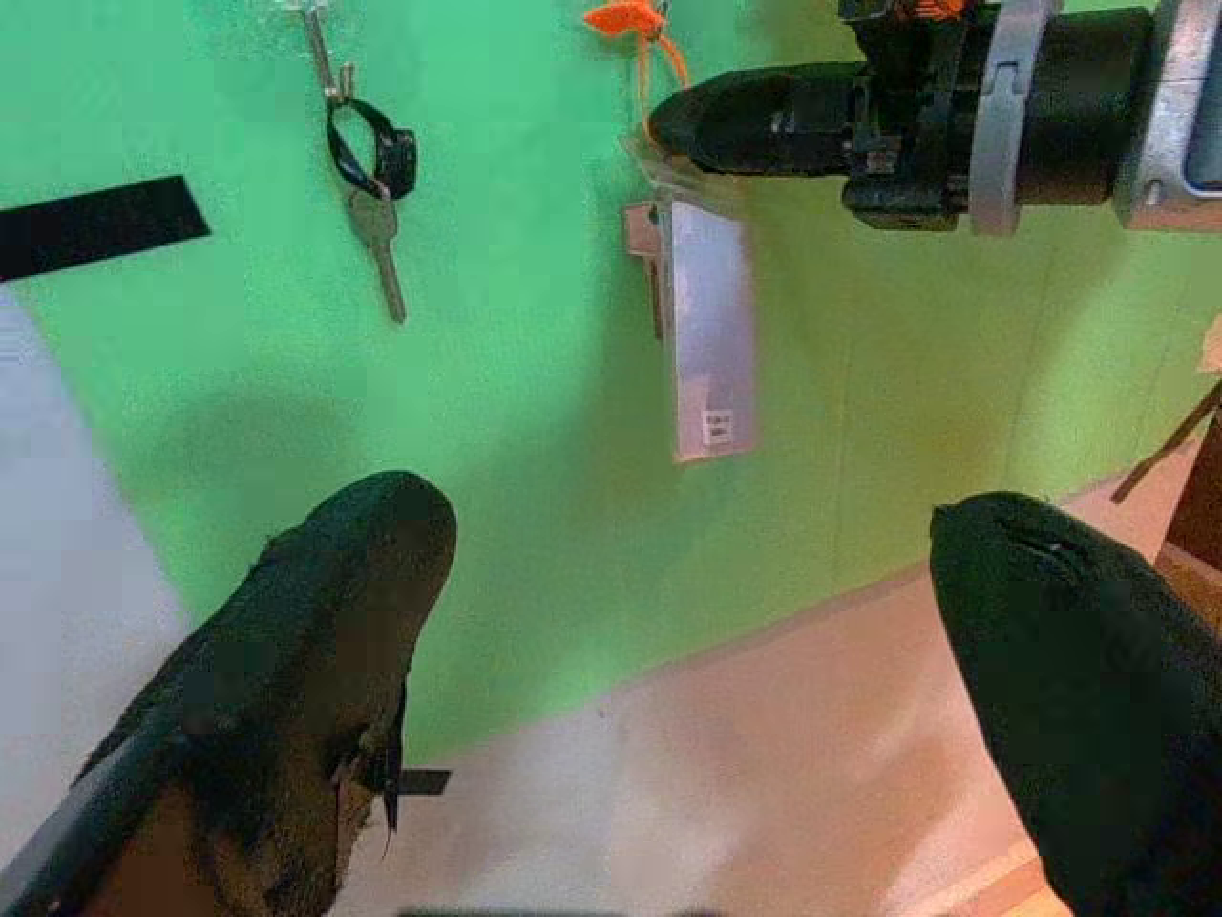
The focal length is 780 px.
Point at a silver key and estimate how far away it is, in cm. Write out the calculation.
Location: (375, 220)
Endpoints: (367, 194), (404, 322)
Apparent size = sqrt((404 - 367)**2 + (322 - 194)**2) = 133 px
Actual size ~ 4.0 cm
Depth = focal length * actual size / apparent size = 780 * 4.0 / 133 = 23.5 cm
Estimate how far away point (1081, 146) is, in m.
0.182
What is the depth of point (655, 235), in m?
0.260
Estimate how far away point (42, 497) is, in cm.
23.0
